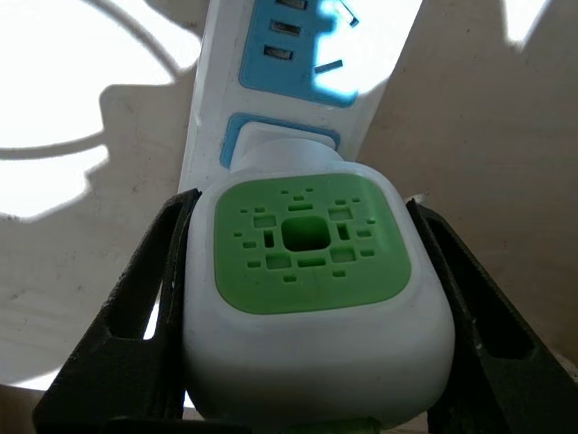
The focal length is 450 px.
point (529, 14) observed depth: 17.1 cm
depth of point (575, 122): 19.6 cm
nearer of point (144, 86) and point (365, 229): point (365, 229)
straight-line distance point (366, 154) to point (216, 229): 11.4 cm
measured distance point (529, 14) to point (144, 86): 14.4 cm
